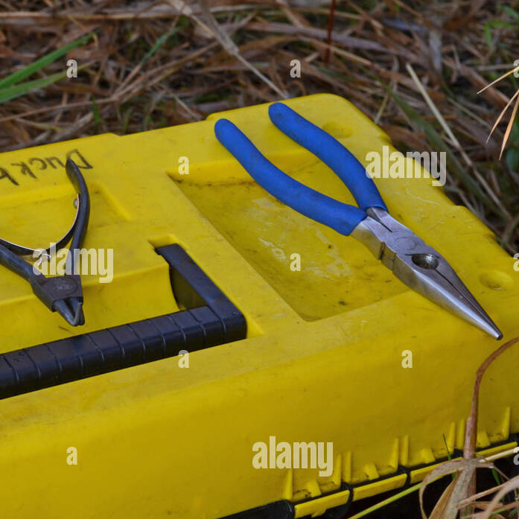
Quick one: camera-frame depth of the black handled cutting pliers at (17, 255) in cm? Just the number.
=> 90.6
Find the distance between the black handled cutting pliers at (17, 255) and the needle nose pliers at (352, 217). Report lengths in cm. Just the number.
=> 18.0
